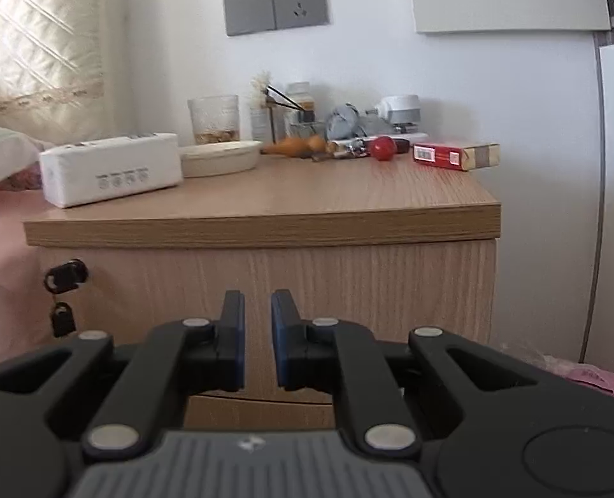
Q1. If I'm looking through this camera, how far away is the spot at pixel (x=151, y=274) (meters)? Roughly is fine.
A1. 0.38 meters.

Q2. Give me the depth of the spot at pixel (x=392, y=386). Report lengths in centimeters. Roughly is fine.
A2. 7 centimeters.

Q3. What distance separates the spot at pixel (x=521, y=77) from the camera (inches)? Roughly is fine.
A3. 27 inches.

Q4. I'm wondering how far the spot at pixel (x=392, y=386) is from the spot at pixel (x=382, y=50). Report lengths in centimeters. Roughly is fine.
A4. 73 centimeters.

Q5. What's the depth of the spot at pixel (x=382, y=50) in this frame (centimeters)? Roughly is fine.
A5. 71 centimeters.

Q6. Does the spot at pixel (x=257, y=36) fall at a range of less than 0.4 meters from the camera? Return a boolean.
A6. False

